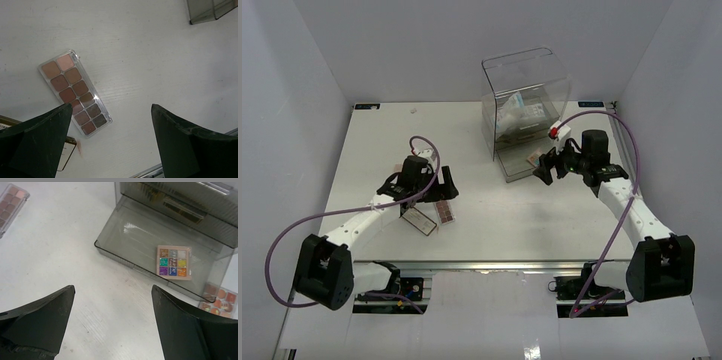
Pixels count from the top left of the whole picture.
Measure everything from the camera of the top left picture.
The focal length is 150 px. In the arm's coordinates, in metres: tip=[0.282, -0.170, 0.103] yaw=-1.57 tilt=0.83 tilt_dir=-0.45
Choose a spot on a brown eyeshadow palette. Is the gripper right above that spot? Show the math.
Brown eyeshadow palette: pixel (74, 92)
Where the gripper would land: (90, 93)
Error right in the picture ≈ -0.023 m
Error up in the picture ≈ 0.003 m
Picture right, in the arm's axes = (cos(yaw), sin(yaw)) = (cos(-1.57), sin(-1.57)) = (0.001, -1.000)
Picture up, in the arm's axes = (-sin(yaw), cos(yaw)) = (1.000, 0.001)
Move = error right × picture right + error up × picture up = -0.023 × (0.001, -1.000) + 0.003 × (1.000, 0.001) = (0.003, 0.023) m
Target = tip + move = (0.282, -0.170) + (0.003, 0.023) = (0.285, -0.147) m
Length of the move = √(0.003² + 0.023²) = 0.023 m
Lined up (within 0.02 m)? 0.023 ≥ 0.02, so no
